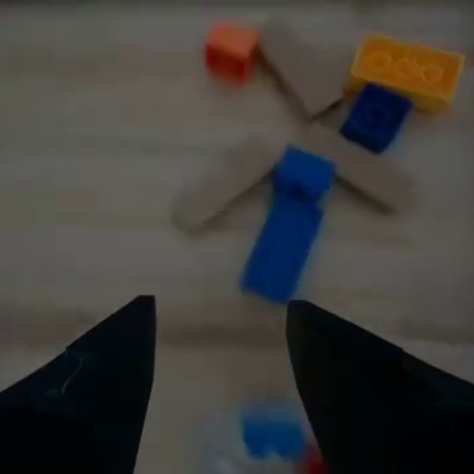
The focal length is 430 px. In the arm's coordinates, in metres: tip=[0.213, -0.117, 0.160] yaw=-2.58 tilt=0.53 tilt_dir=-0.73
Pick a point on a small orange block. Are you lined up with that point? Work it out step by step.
Small orange block: pixel (232, 38)
Spot straight below the gripper: (245, 307)
Gap right in the picture ≈ -0.003 m
Gap up in the picture ≈ 0.176 m
Picture right, in the arm's axes = (cos(yaw), sin(yaw)) = (cos(-2.58), sin(-2.58)) = (-0.846, -0.533)
Picture up, in the arm's axes = (-sin(yaw), cos(yaw)) = (0.533, -0.846)
Move = gap right × picture right + gap up × picture up = -0.003 × (-0.846, -0.533) + 0.176 × (0.533, -0.846) = (0.096, -0.147) m
Target = tip + move = (0.213, -0.117) + (0.096, -0.147) = (0.309, -0.264) m
Distance to move = √(0.096² + (-0.147)²) = 0.176 m
Lined up (within 0.02 m)? 0.176 ≥ 0.02, so no
